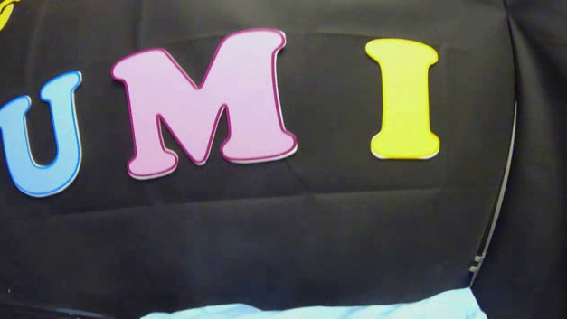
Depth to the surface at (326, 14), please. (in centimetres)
approximately 52.2 centimetres
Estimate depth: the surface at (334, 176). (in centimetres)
approximately 57.5 centimetres
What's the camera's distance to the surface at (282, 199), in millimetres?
approximately 582 millimetres
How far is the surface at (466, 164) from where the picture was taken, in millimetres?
approximately 577 millimetres
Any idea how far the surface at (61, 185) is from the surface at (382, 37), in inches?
approximately 30.7 inches
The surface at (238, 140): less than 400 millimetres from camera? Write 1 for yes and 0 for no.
0
